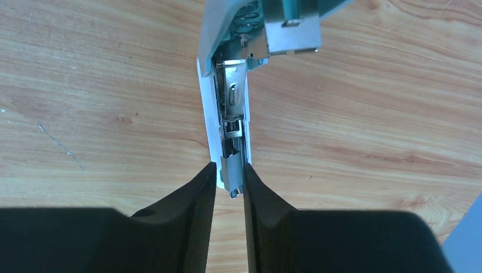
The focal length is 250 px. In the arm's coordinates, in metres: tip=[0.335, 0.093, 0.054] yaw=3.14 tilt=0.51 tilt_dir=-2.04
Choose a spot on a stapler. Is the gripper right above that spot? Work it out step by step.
Stapler: pixel (243, 34)
Going straight down, the gripper lands at: (228, 167)
Gap right in the picture ≈ -0.002 m
Gap up in the picture ≈ 0.076 m
Picture right, in the arm's axes = (cos(yaw), sin(yaw)) = (cos(3.14), sin(3.14)) = (-1.000, 0.002)
Picture up, in the arm's axes = (-sin(yaw), cos(yaw)) = (-0.002, -1.000)
Move = gap right · picture right + gap up · picture up = -0.002 · (-1.000, 0.002) + 0.076 · (-0.002, -1.000) = (0.002, -0.076) m
New position = tip + move = (0.335, 0.093) + (0.002, -0.076) = (0.337, 0.017) m
Distance to move = √(0.002² + (-0.076)²) = 0.076 m
Lined up (within 0.02 m)? 0.076 ≥ 0.02, so no
